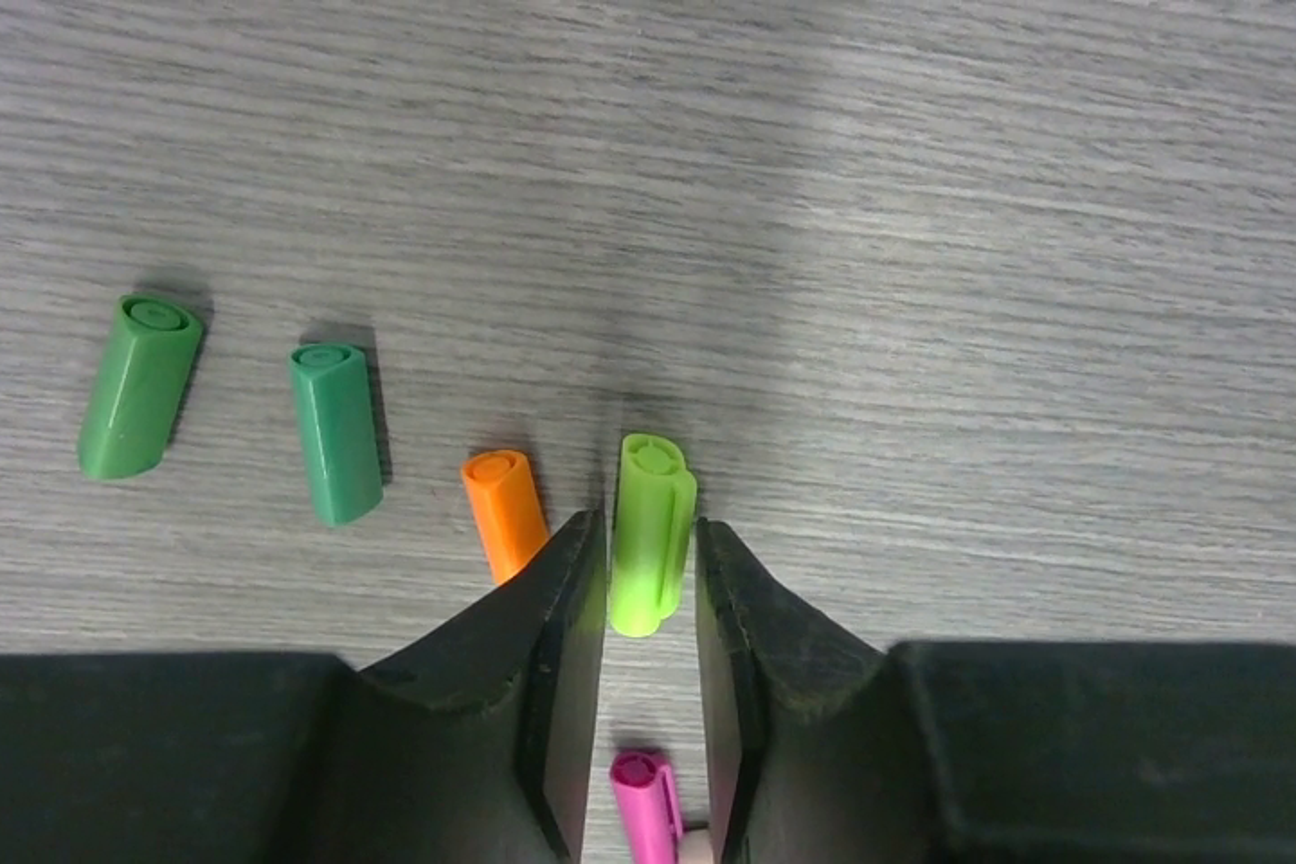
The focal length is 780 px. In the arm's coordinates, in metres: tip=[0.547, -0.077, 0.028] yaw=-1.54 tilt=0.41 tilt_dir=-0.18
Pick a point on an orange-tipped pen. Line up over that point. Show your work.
Orange-tipped pen: pixel (499, 476)
Spot straight below the gripper: (647, 530)
Gap right in the image ≈ -0.027 m
Gap up in the image ≈ 0.016 m
Image right, in the arm's axes = (cos(yaw), sin(yaw)) = (cos(-1.54), sin(-1.54)) = (0.031, -1.000)
Image up, in the arm's axes = (-sin(yaw), cos(yaw)) = (1.000, 0.031)
Move = gap right × image right + gap up × image up = -0.027 × (0.031, -1.000) + 0.016 × (1.000, 0.031) = (0.015, 0.027) m
Goal = tip + move = (0.547, -0.077) + (0.015, 0.027) = (0.562, -0.050) m
Length of the move = √(0.015² + 0.027²) = 0.031 m
Lined up to begin with (within 0.02 m)? 0.031 ≥ 0.02, so no
